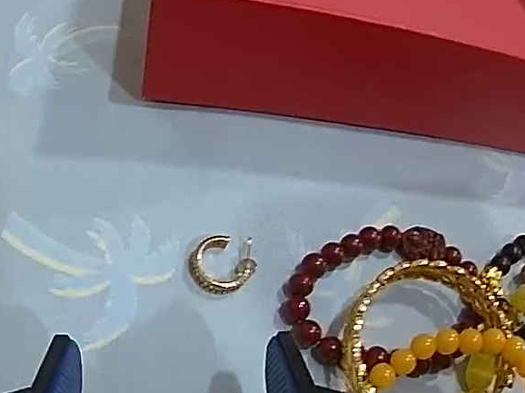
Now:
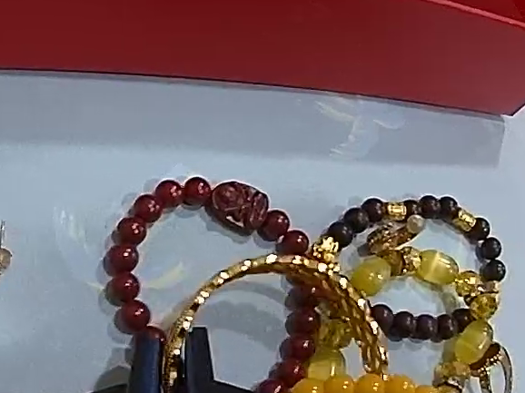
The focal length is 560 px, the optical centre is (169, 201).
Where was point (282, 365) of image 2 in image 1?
[458, 368]
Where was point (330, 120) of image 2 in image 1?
[490, 171]
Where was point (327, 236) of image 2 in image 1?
[492, 265]
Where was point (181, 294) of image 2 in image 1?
[386, 304]
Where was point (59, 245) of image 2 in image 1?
[292, 260]
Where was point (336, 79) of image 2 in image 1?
[496, 136]
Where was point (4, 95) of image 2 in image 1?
[237, 132]
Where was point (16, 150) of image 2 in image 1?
[252, 179]
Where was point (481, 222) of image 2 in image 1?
out of view
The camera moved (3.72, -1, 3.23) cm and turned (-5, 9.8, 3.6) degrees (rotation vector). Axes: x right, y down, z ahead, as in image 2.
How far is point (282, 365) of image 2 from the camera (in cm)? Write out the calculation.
Match in image 1: (458, 368)
Lens distortion: too large to triangulate
Depth ≈ 13.7 cm
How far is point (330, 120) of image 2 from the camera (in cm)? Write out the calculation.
Match in image 1: (490, 171)
Lens distortion: too large to triangulate
Depth ≈ 18.3 cm
